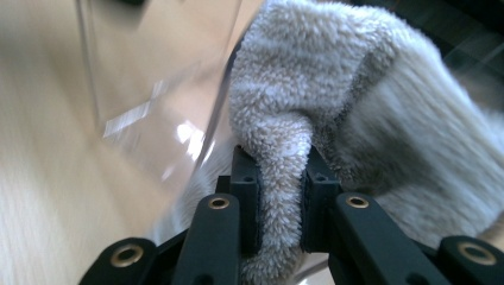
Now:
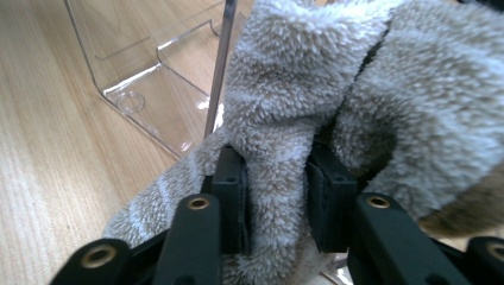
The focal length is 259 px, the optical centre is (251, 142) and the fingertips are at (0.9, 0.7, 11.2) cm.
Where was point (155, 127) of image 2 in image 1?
[150, 166]
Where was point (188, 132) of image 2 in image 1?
[179, 171]
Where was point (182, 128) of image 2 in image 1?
[173, 167]
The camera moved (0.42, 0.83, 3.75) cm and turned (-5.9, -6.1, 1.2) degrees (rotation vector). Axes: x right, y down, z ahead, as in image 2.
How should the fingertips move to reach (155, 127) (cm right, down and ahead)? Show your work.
Same point in image 1: (150, 166)
Lens distortion: small
Corrected for the turn = (150, 166) rotated by (5.9, 6.1, -1.2) degrees = (181, 141)
Disparity in x = 181 − 155 = 26 px
Pixels from centre = 181 − 251 = -70 px
Depth = (focal length × move right − pixels from centre × move ahead) ÷ disparity = (259 × 0.42 − (-70) × 3.75) ÷ 26 = (108.78 − (-262.5)) ÷ 26 = 371.28 ÷ 26 = 14.3 cm
Right of the camera = (x − centre x) × depth ÷ focal length = (155 − 251) × 14.3 ÷ 259 = -5.3 cm
Down from the camera = (y − centre y) × depth ÷ focal length = (127 − 142) × 14.3 ÷ 259 = -0.8 cm
Offset = (right, down, depth) − fingertips = (-5.3, -0.8, 14.3) − (0.9, 0.7, 11.2) = (-6.2, -1.5, 3.1) cm
Would closing now pinch that exact spot? no
